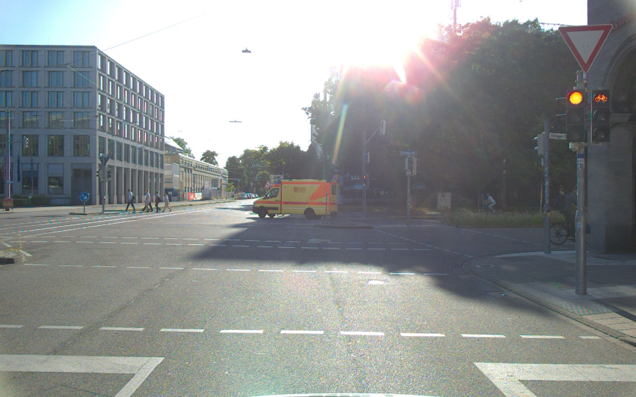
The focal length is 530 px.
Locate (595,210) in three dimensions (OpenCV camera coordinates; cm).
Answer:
(728, 38, 1430)

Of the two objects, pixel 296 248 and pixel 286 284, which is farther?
pixel 296 248

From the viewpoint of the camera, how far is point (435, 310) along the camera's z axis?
7574mm

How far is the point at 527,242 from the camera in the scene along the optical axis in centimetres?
1806

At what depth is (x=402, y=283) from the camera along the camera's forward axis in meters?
9.91

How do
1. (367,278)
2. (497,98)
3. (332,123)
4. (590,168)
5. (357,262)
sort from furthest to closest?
(332,123), (497,98), (590,168), (357,262), (367,278)

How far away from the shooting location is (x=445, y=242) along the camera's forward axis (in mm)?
18141

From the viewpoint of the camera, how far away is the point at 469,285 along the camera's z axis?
32.5ft

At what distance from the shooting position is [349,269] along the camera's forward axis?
11.8 meters

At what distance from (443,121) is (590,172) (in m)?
27.7

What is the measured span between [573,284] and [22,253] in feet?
40.8

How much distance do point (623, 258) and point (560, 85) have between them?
34257mm

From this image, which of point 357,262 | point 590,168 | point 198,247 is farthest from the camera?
point 198,247

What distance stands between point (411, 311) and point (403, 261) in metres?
5.89

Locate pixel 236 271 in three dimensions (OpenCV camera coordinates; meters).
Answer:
(-1.78, 1.50, 11.02)

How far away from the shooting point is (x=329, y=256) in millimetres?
14207

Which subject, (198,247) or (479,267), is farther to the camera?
(198,247)

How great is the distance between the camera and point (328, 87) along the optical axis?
51.5 metres

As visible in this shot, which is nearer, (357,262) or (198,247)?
(357,262)

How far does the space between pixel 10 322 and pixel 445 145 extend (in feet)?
129

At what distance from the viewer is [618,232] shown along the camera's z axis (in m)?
13.7

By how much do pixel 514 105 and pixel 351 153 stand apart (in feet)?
47.4

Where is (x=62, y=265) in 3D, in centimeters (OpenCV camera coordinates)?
(-549, 141, 1124)
